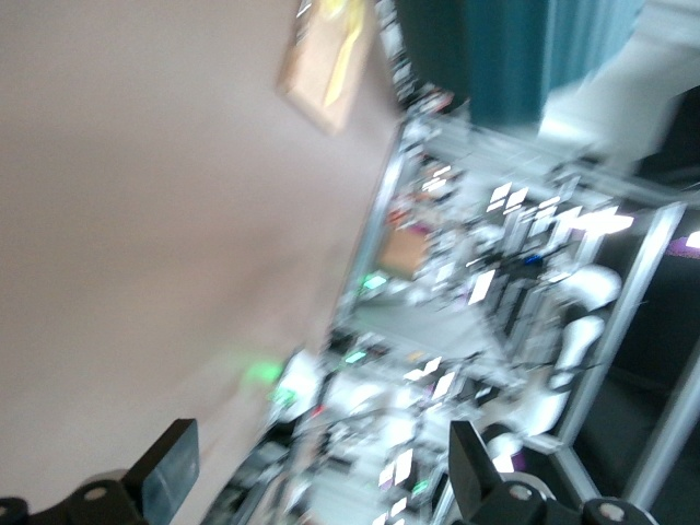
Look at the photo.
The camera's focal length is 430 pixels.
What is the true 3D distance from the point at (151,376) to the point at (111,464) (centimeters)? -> 10.7 centimeters
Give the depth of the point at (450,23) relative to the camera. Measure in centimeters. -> 23.3 centimeters
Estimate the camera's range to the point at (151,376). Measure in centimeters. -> 51.4 centimeters
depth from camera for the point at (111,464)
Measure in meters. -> 0.493 meters
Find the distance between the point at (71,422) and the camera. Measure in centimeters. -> 39.7 centimeters
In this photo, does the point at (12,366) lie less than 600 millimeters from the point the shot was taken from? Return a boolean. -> true
